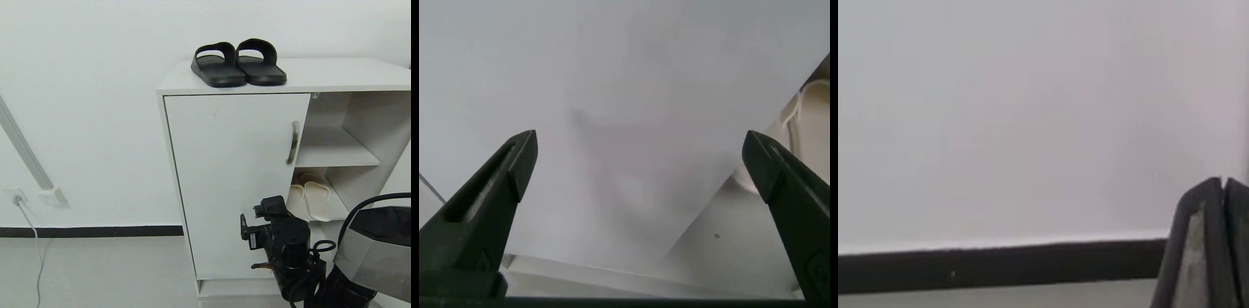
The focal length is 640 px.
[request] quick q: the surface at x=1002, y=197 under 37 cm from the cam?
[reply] nope
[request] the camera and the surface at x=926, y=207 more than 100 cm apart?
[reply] nope
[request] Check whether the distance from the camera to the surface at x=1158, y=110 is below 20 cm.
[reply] nope
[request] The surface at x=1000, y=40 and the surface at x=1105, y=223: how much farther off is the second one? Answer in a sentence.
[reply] In this image, the surface at x=1105, y=223 is behind the surface at x=1000, y=40 by roughly 9.3 cm.
